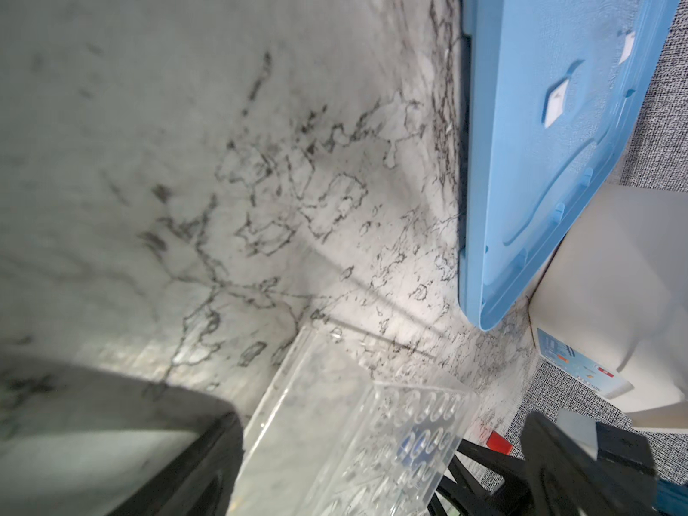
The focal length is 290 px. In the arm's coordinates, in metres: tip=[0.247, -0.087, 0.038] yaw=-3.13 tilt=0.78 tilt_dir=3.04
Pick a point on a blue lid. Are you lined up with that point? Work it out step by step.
Blue lid: pixel (563, 59)
Going straight down, the gripper lands at: (320, 371)
Gap right in the picture: about 0.174 m
Gap up in the picture: about 0.102 m
Picture right, in the arm's axes = (cos(yaw), sin(yaw)) = (cos(-3.13), sin(-3.13)) = (-1.000, -0.012)
Picture up, in the arm's axes = (-sin(yaw), cos(yaw)) = (0.012, -1.000)
Move = gap right * picture right + gap up * picture up = 0.174 * (-1.000, -0.012) + 0.102 * (0.012, -1.000) = (-0.173, -0.104) m
New position = tip + move = (0.247, -0.087) + (-0.173, -0.104) = (0.074, -0.191) m
Distance to move = sqrt((-0.173)^2 + (-0.104)^2) = 0.202 m
Lined up (within 0.02 m)? 0.202 >= 0.02, so no
